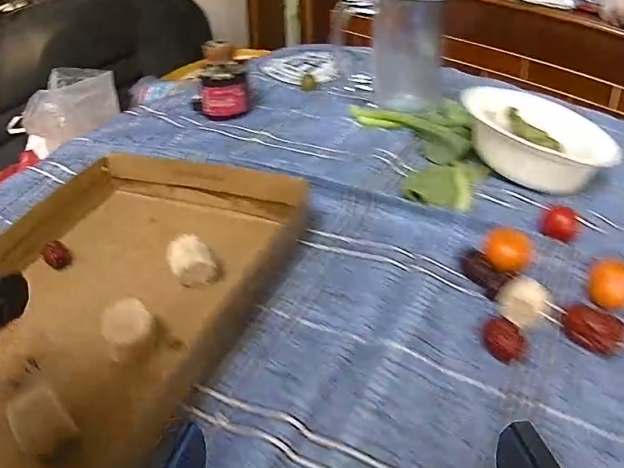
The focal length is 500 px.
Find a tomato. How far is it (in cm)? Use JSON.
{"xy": [507, 249], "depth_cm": 32.3}
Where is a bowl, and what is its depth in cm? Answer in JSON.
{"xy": [539, 168], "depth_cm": 39.0}
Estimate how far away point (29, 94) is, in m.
0.97
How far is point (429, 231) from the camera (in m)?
0.37
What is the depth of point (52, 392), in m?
0.21
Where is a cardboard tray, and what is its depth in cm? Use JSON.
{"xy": [120, 212], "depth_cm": 38.7}
